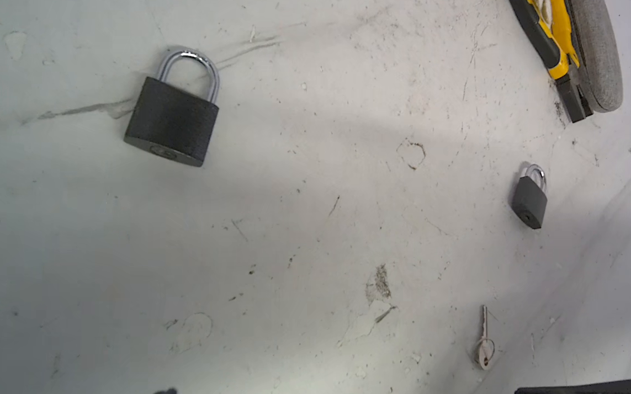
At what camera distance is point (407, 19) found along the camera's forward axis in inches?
10.72

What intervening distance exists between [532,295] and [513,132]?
130mm

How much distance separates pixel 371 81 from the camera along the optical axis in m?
0.24

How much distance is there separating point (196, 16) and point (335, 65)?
0.262ft

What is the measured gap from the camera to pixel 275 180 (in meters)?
0.20

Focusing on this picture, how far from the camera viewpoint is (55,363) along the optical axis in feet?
0.49

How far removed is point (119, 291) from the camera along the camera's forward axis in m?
0.16

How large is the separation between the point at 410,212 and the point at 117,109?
0.17m

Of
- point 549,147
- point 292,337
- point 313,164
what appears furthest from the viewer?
point 549,147

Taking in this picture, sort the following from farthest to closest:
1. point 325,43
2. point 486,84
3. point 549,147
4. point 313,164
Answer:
1. point 549,147
2. point 486,84
3. point 325,43
4. point 313,164

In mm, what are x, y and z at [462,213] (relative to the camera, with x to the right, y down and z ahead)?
(108, 11, 258)

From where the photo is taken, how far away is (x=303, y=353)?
0.621ft

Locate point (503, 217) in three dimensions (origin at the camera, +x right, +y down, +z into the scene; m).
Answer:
(0.150, 0.015, 0.278)

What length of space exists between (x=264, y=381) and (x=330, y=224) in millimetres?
80

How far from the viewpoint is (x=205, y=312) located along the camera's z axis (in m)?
0.17

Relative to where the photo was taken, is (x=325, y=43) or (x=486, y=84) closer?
(x=325, y=43)

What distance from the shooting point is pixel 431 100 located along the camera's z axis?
0.879ft

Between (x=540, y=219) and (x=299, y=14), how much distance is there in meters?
0.23

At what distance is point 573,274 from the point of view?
0.31 meters

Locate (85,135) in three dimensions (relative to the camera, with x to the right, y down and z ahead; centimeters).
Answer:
(-9.3, -2.4, 17.1)

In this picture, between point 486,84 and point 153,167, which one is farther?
point 486,84

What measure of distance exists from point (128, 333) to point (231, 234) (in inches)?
2.15

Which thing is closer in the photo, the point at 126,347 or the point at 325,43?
the point at 126,347
